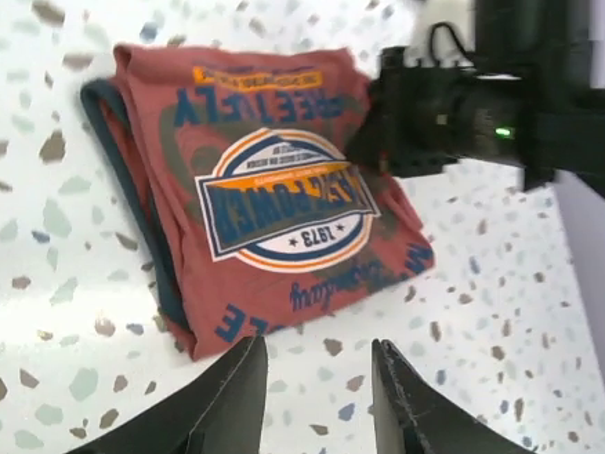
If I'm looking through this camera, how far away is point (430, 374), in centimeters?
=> 50.9 centimeters
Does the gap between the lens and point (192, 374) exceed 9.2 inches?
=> Yes
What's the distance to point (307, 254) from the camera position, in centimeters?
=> 43.8 centimeters
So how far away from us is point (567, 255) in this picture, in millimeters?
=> 698 millimeters
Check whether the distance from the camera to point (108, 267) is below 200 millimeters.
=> No
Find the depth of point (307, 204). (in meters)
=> 0.447 meters
